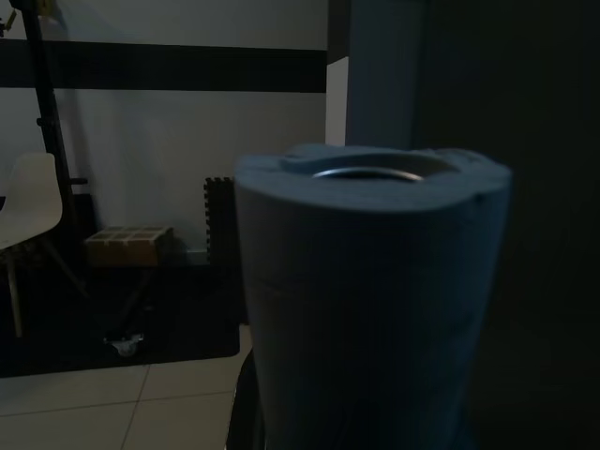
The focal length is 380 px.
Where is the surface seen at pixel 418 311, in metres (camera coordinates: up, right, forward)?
(-0.016, 0.021, 0.069)

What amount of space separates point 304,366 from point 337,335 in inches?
0.43

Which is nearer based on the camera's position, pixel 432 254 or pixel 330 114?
pixel 432 254

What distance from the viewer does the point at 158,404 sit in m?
1.184

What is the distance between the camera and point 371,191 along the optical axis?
0.068 meters

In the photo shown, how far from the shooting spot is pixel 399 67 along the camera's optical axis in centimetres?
60.6

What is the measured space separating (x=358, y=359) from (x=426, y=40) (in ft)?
2.051

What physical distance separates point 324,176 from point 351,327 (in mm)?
35

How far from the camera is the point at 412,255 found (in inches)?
2.54

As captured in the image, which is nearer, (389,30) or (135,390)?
(389,30)

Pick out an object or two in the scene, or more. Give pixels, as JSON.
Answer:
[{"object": "white chair", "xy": [33, 226]}]

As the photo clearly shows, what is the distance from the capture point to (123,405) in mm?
1180

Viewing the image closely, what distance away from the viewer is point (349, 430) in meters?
0.078

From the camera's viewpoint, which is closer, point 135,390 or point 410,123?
point 410,123

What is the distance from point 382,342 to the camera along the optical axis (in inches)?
2.78

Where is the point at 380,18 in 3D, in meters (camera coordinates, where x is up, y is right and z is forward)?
(0.316, 0.120, 0.579)

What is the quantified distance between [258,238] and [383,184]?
0.086ft

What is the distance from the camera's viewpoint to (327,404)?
0.077 metres
